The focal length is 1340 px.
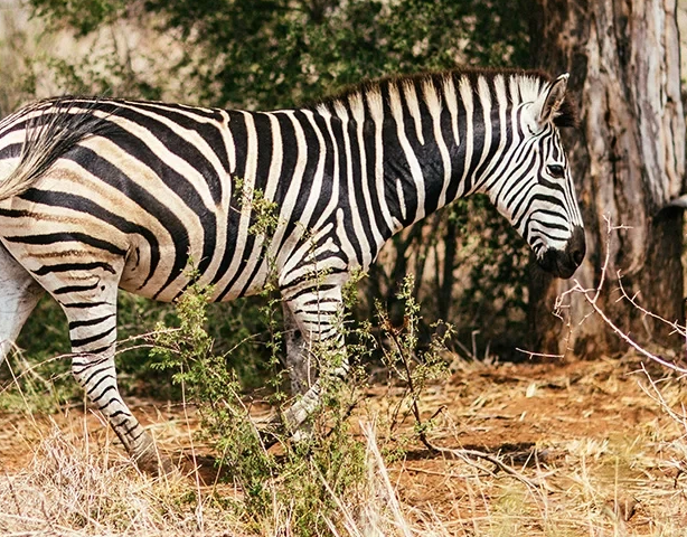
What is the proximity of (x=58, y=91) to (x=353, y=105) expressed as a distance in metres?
3.36

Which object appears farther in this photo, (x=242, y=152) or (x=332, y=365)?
(x=242, y=152)

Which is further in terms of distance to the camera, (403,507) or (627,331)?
(627,331)

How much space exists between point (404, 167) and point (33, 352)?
9.88ft

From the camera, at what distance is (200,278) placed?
591 centimetres

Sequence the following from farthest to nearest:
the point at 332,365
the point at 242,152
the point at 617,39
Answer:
the point at 617,39 > the point at 242,152 > the point at 332,365

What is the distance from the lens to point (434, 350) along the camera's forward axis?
5248 mm

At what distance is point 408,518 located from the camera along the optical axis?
17.3ft

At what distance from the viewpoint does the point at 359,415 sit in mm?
6367

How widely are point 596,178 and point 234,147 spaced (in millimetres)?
2720

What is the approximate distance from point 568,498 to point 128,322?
11.0 feet

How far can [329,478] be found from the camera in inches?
195

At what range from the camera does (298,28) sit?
8358 mm

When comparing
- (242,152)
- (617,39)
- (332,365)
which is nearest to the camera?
(332,365)

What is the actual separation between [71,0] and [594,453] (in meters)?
4.65

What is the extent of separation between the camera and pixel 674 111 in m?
8.05

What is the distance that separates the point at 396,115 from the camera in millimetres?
6489

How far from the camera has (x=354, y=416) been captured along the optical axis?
21.6 feet

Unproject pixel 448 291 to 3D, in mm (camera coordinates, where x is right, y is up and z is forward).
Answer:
(696, -149, 9076)

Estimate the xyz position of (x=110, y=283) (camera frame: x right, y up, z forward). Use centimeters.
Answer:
(-100, -7, 571)

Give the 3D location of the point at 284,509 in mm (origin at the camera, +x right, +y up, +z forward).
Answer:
(-217, -874, 4941)

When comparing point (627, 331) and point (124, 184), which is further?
point (627, 331)

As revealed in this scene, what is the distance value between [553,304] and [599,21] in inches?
66.3
